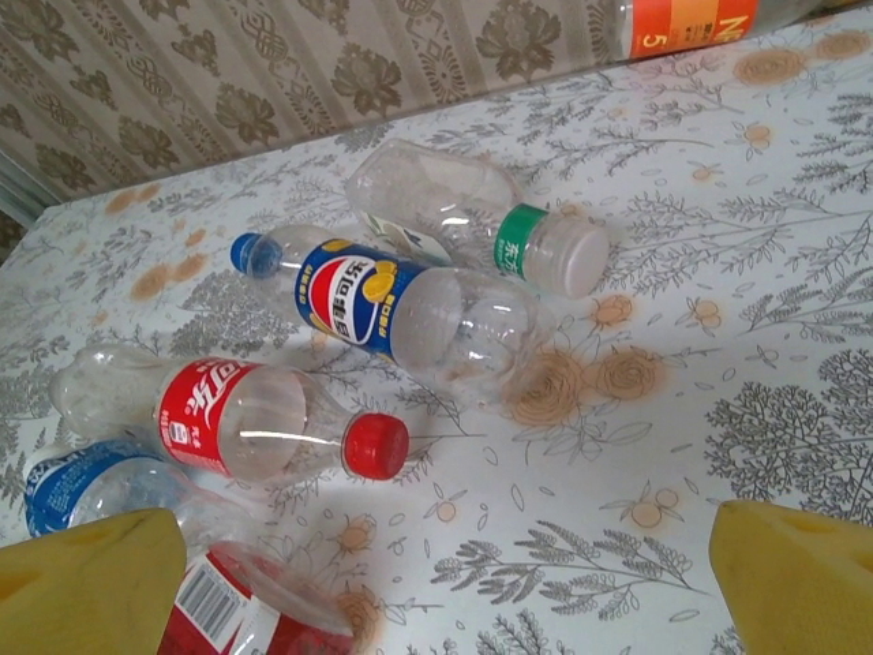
what's the real distance the red-capped Coca-Cola bottle at (247, 422) to the green label at (516, 228)
Measure in cm.

around 16.5 centimetres

i need the depth for the red-capped Coca-Cola bottle at (247, 422)
Measure in cm.

around 25.8 centimetres

I'm wondering whether the red-capped Coca-Cola bottle at (247, 422) is less wide than 4 centimetres. (Y/N)

N

Checking: how far is the white cap at (59, 449) from my camera right now in cm?

around 30.8 centimetres

Tell me how far into the scene the green label sits, measured from the camera. Measure in cm.

around 27.5 centimetres

